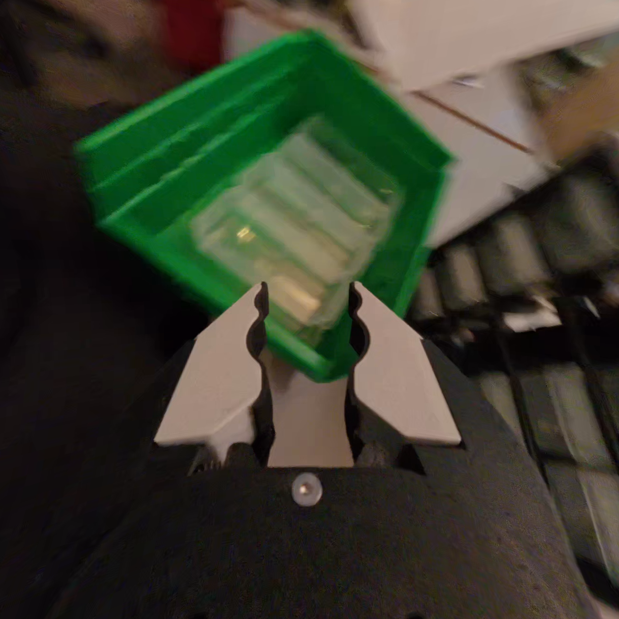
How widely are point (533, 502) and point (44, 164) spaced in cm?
35.1

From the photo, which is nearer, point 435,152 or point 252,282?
point 252,282

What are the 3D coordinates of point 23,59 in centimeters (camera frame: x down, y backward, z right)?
(-75.6, -78.4, -86.4)

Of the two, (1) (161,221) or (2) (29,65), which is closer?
(1) (161,221)

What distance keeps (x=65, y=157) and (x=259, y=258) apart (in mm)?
185

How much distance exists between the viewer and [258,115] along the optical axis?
0.27 m

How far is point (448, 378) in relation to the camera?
7.8 centimetres

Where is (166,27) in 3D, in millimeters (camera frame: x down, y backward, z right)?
(-1121, -1031, -568)

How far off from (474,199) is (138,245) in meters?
0.55

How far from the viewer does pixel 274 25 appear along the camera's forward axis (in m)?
0.41

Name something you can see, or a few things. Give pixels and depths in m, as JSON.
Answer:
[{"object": "black cabinet", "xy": [535, 284], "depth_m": 0.194}, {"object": "green bin", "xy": [140, 174], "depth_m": 0.189}]

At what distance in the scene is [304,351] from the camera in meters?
0.20

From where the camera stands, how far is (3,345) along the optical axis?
0.569 feet

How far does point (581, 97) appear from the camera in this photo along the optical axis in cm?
235.6

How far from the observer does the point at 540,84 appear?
2.85 m

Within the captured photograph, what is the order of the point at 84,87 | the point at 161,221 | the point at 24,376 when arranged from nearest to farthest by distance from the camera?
the point at 24,376
the point at 161,221
the point at 84,87

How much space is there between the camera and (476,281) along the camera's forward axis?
0.778ft

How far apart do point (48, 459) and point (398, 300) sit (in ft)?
0.89
